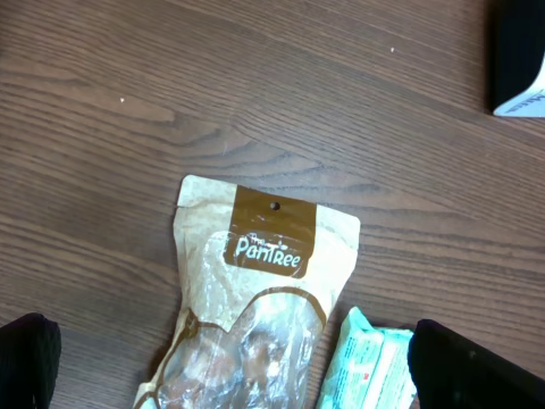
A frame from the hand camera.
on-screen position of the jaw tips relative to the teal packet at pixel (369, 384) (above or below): above
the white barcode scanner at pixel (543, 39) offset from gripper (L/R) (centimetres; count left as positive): -23.4
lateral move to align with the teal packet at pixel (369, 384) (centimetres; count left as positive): -11.0
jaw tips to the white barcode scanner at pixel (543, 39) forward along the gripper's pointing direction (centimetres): 23.0
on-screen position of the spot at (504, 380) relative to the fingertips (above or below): below
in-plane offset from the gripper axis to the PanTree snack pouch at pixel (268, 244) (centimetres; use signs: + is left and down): [-3.0, 8.0]
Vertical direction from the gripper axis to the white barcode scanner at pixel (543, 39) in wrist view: up
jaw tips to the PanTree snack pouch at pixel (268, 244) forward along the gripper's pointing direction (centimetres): 17.1
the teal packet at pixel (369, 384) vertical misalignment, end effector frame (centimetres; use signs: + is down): 18.2
